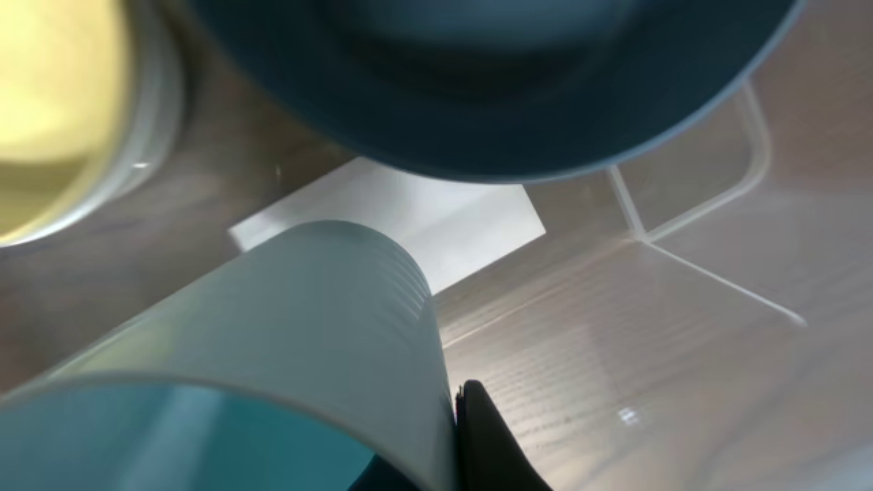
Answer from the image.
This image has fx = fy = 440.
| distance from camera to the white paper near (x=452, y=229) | 203 millimetres |
